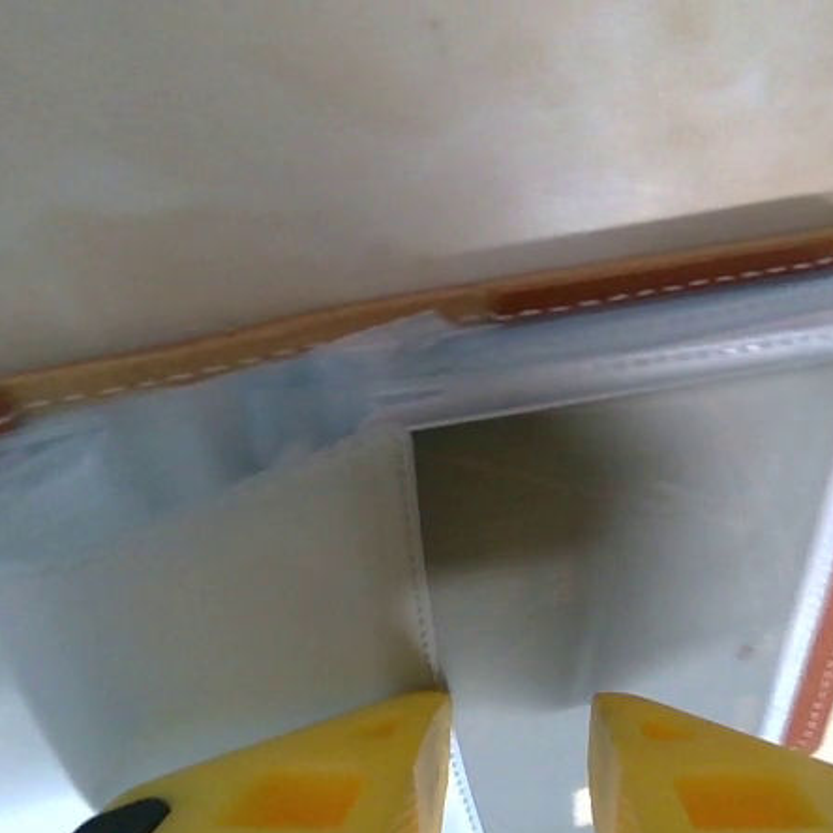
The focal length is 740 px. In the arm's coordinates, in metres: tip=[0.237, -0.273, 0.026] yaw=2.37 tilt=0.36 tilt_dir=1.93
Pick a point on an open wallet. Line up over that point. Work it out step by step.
Open wallet: pixel (674, 545)
Going straight down, the gripper lands at: (502, 687)
Gap right in the picture ≈ 0.024 m
Gap up in the picture ≈ 0.019 m
Picture right, in the arm's axes = (cos(yaw), sin(yaw)) = (cos(2.37), sin(2.37)) = (-0.717, 0.697)
Picture up, in the arm's axes = (-sin(yaw), cos(yaw)) = (-0.697, -0.717)
Move = gap right * picture right + gap up * picture up = 0.024 * (-0.717, 0.697) + 0.019 * (-0.697, -0.717) = (-0.030, 0.003) m
Goal = tip + move = (0.237, -0.273) + (-0.030, 0.003) = (0.207, -0.270) m
Distance to move = sqrt((-0.030)^2 + 0.003^2) = 0.030 m
Lined up to begin with (within 0.02 m)? 0.030 >= 0.02, so no
